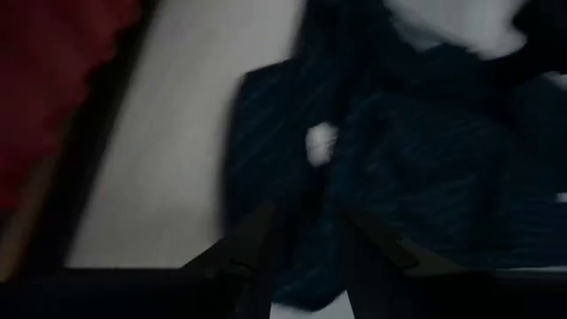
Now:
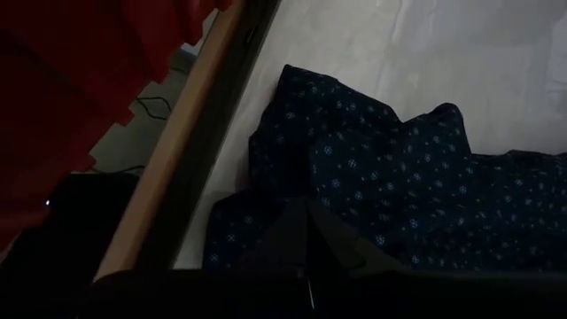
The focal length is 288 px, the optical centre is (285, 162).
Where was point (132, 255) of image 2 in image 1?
[37, 208]
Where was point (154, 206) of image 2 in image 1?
[58, 159]
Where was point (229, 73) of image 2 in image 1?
[127, 32]
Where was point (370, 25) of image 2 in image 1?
out of view
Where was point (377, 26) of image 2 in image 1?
out of view
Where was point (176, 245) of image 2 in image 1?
[86, 194]
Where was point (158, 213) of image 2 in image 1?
[63, 166]
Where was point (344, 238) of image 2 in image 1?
on the gripper
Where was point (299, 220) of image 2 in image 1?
on the gripper
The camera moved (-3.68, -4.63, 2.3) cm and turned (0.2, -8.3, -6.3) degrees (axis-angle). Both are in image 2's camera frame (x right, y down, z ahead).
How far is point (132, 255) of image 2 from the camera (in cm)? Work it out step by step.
Same point in image 1: (37, 208)
Lens distortion: small
Without the rotation = (37, 208) rotated by (-0.2, 8.3, 6.3) degrees = (99, 182)
Shift in y = 182 - 255 = -73 px
Pixels from centre = 182 - 162 = 20 px
Depth = (focal length * move down - pixels from centre * move ahead) / shift = (288 * (-4.63) - 20 * 2.3) / (-73) = (-1333.44 - 46) / (-73) = -1379.44 / (-73) = 18.9 cm
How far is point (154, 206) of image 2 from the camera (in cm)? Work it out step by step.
Same point in image 1: (58, 159)
Lens distortion: small
Without the rotation = (58, 159) rotated by (-0.2, 8.3, 6.3) degrees = (120, 140)
Shift in y = 140 - 206 = -66 px
Pixels from centre = 140 - 162 = -22 px
Depth = (focal length * move down - pixels from centre * move ahead) / shift = (288 * (-4.63) - (-22) * 2.3) / (-66) = (-1333.44 - (-50.6)) / (-66) = -1282.84 / (-66) = 19.4 cm
